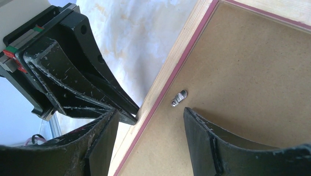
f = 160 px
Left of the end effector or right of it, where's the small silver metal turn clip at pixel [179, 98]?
right
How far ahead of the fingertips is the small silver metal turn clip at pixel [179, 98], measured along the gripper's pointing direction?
approximately 0.015 m
